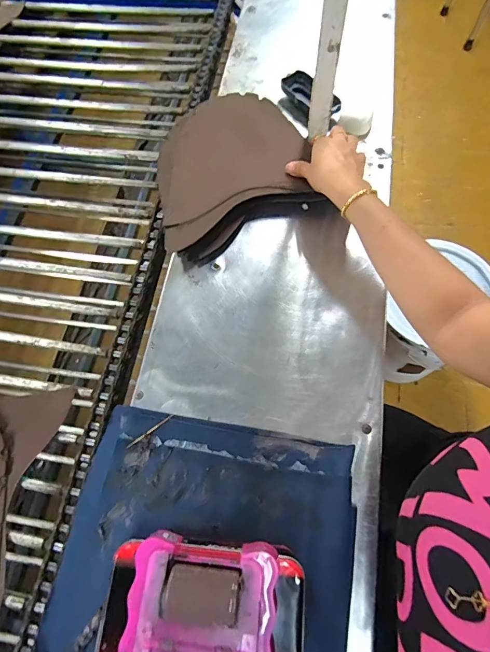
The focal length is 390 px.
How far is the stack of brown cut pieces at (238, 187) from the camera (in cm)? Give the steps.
Edges: (163, 228), (310, 147)
True size ≈ 25.3 cm
Size in pixels = sqrt((310 - 163)^2 + (228 - 147)^2) = 168 px
Depth = focal length * true size / size in pixels = 390 * 25.3 / 168 = 58.7 cm
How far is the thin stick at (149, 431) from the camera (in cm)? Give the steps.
Edges: (127, 448), (173, 415)
True size ≈ 6.6 cm
Size in pixels = sqrt((173 - 127)^2 + (448 - 415)^2) = 57 px
Depth = focal length * true size / size in pixels = 390 * 6.6 / 57 = 45.2 cm
